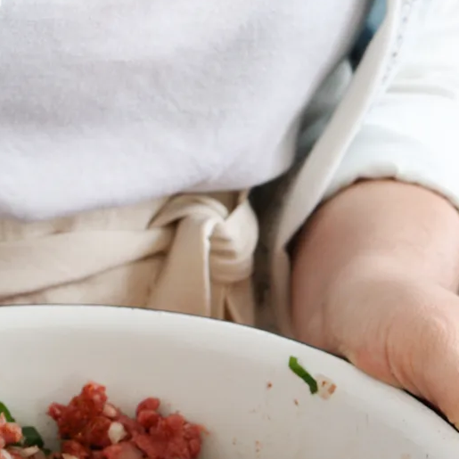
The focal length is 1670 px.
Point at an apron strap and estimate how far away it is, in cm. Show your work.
Location: (209, 258)
Edge pixels: (207, 315), (209, 196)
Span in pixels = sqrt((209 - 207)^2 + (315 - 196)^2) = 119 px
Real span ≈ 5.6 cm
Depth = focal length * real span / span in pixels = 1670 * 5.6 / 119 = 78.6 cm
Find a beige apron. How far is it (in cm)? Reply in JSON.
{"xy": [102, 258], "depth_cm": 77.8}
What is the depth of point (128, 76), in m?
0.74
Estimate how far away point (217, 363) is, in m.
0.73
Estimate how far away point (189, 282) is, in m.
0.79
